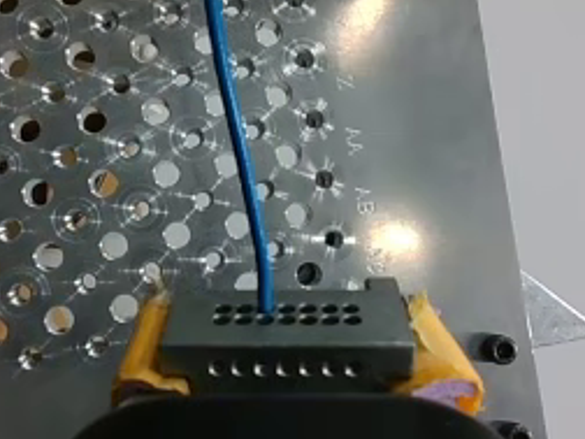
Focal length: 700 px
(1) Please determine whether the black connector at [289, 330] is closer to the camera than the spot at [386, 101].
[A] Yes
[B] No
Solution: A
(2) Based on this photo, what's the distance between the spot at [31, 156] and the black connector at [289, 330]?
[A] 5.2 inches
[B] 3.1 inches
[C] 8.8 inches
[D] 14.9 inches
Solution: A
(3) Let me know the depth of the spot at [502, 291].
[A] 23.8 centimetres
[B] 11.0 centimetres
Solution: A
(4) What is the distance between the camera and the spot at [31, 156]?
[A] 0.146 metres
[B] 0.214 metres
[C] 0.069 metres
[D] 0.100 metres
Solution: B
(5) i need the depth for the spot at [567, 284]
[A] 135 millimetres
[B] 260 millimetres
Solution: B
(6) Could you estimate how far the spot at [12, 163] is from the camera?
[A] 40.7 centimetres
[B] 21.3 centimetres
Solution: B
